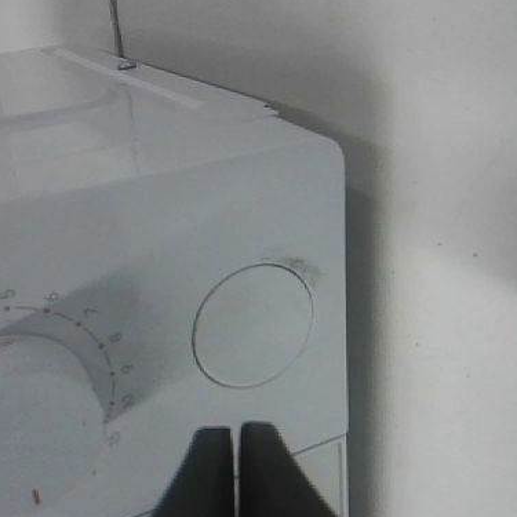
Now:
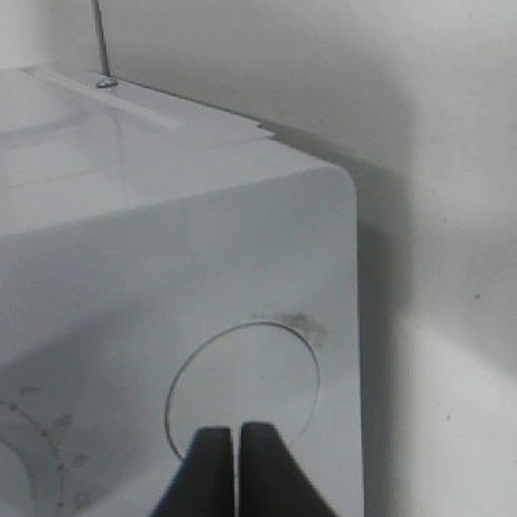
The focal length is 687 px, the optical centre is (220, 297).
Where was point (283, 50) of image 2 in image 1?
[284, 41]
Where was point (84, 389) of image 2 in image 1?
[131, 312]
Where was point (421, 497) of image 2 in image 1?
[394, 410]
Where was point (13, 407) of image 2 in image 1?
[78, 324]
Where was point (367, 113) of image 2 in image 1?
[354, 96]
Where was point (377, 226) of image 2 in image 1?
[361, 190]
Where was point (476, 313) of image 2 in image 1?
[436, 256]
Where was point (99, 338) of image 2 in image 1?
[144, 272]
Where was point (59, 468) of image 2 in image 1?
[111, 374]
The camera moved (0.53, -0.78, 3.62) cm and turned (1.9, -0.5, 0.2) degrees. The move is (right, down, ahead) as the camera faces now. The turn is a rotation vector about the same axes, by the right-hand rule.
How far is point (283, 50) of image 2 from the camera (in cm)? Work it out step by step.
In image 1: (284, 41)
Lens distortion: small
With the camera's turn undone = (284, 41) rotated by (-1.9, 0.5, -0.2) degrees = (288, 66)
Disparity in y = 66 − 50 = 16 px
Pixels from centre = 66 − 297 = -231 px
Depth = (focal length × move down − pixels from centre × move ahead) / disparity = (687 × (-0.78) − (-231) × 3.62) / 16 = (-535.86 − (-836.22)) / 16 = 300.36 / 16 = 18.8 cm
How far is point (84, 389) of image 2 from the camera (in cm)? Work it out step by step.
In image 1: (131, 312)
Lens distortion: small
With the camera's turn undone = (131, 312) rotated by (-1.9, 0.5, -0.2) degrees = (137, 335)
Disparity in y = 335 − 389 = -54 px
Pixels from centre = 335 − 297 = 38 px
Depth = (focal length × move down − pixels from centre × move ahead) / disparity = (687 × (-0.78) − 38 × 3.62) / (-54) = (-535.86 − 137.56) / (-54) = -673.42 / (-54) = 12.5 cm
